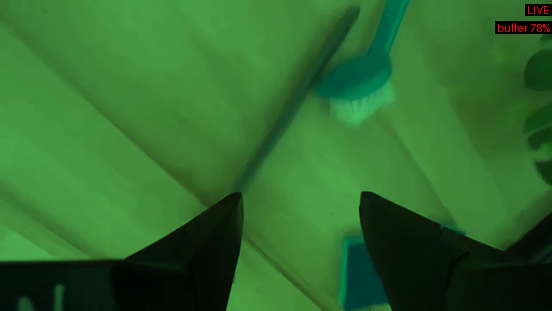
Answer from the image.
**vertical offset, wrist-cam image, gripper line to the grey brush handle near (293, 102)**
In the tool frame, the up-or-down offset from the tool line to the grey brush handle near (293, 102) is 2.6 centimeters up.

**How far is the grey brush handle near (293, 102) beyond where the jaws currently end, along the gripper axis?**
In the gripper's forward direction, the gap from the tips to the grey brush handle near (293, 102) measures 8.9 centimeters.

